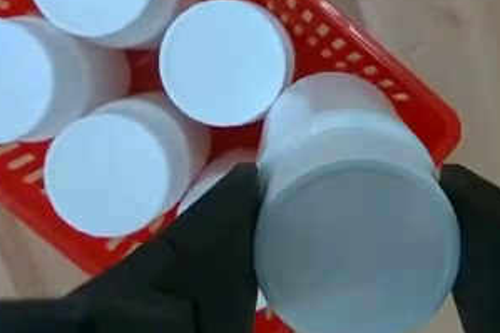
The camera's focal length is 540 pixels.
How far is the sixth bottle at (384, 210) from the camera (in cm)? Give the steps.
True size ≈ 3.2 cm
Edge pixels: (261, 210), (452, 210)
Size in pixels = 452 - 261 = 191 px
Distance = focal length * true size / size in pixels = 540 * 3.2 / 191 = 9.0 cm
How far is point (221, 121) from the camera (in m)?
0.151
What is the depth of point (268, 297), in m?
0.092
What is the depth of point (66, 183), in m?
0.150
